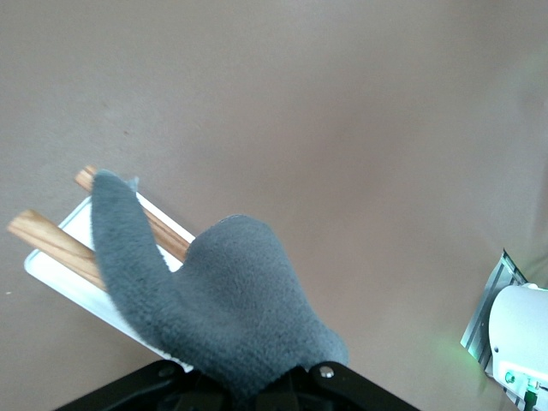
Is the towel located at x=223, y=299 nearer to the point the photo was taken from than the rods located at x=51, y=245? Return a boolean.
true
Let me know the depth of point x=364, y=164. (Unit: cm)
44.9 centimeters
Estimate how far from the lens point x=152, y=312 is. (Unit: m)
0.113 meters
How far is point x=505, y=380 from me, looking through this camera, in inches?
19.8 inches
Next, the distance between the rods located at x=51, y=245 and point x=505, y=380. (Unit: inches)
24.5 inches
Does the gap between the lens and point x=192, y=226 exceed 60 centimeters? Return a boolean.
false
